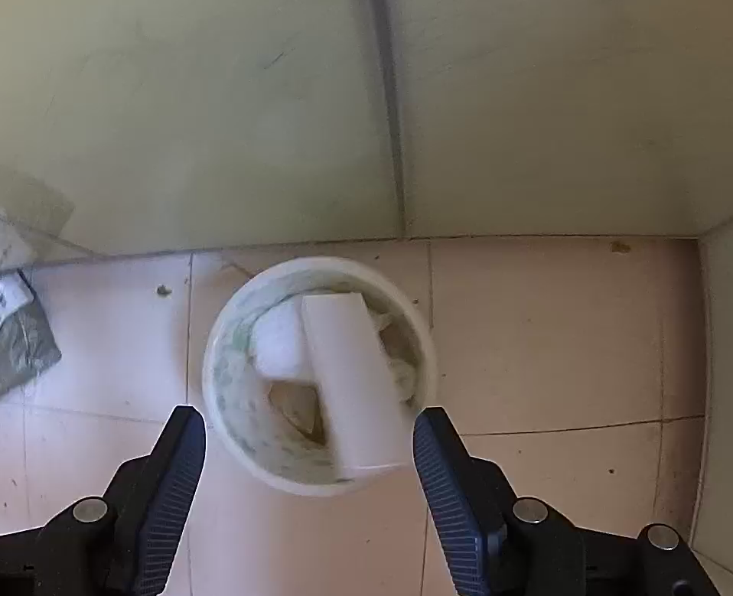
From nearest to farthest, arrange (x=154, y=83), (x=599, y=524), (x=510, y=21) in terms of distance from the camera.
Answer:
1. (x=510, y=21)
2. (x=154, y=83)
3. (x=599, y=524)

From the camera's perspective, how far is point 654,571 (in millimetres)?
56

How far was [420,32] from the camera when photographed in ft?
0.493

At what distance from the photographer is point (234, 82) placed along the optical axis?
178 mm

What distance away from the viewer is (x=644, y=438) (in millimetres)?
457

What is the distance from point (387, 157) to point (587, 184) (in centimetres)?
14.5

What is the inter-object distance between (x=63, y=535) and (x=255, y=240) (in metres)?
0.408

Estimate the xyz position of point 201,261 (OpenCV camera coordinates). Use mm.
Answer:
(-194, -44, 532)

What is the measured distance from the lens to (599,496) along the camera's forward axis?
1.497 ft

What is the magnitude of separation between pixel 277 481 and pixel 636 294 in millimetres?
422

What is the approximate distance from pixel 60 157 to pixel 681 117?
0.343 m

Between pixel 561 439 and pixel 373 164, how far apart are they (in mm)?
368

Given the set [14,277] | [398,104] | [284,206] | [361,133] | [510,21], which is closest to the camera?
[510,21]

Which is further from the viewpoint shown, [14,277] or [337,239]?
[14,277]

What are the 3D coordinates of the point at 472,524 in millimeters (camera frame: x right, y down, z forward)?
(19, 38, 71)

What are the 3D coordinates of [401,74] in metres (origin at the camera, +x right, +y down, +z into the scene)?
(0.016, -0.092, 0.179)

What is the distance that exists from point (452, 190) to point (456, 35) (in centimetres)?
17.0

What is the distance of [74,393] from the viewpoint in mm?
529

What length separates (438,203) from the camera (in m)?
0.349

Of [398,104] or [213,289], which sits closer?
[398,104]

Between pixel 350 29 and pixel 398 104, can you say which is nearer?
pixel 350 29

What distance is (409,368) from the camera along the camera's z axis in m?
0.373

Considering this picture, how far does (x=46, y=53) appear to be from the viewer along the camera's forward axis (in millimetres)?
132
